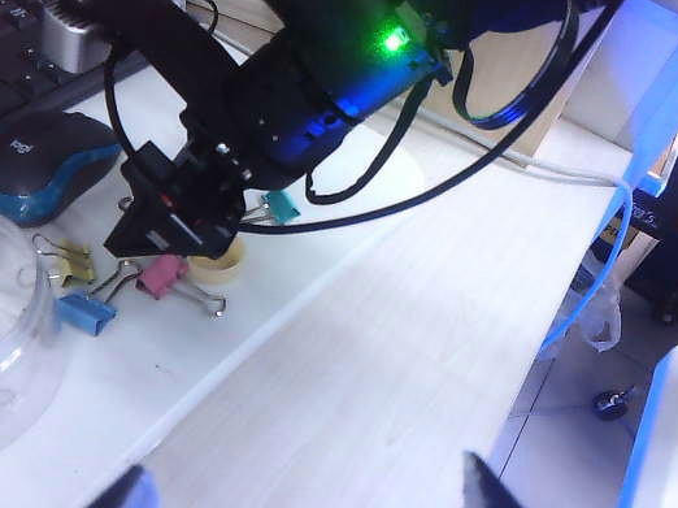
To reach the pink clip at pixel 166,269, the hand has to go left.
The axial distance from the jaws to the pink clip at pixel 166,269 is 22 centimeters.
